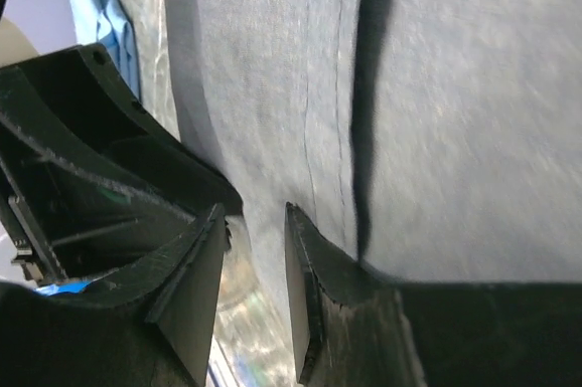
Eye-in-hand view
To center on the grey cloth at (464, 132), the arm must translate right.
